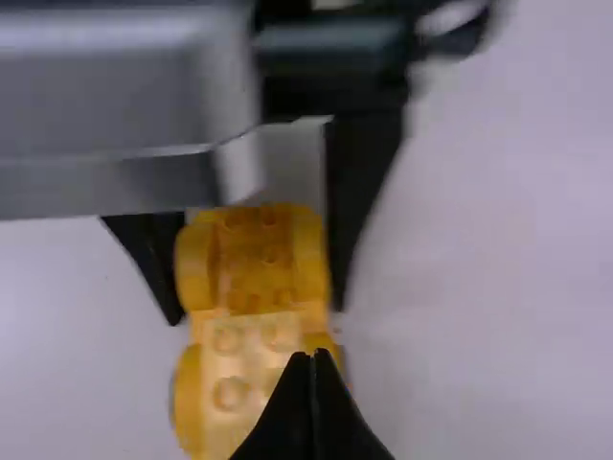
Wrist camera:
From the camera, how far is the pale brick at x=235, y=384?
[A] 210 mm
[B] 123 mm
[B] 123 mm
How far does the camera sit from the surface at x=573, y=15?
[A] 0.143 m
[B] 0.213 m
[B] 0.213 m
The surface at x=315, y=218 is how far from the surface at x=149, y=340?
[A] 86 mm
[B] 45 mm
[A] 86 mm
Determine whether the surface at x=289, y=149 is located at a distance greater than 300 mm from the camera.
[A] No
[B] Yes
[A] No
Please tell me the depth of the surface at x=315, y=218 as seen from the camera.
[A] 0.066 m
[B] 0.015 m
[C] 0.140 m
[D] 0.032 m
[C] 0.140 m
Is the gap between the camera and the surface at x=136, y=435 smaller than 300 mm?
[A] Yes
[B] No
[A] Yes
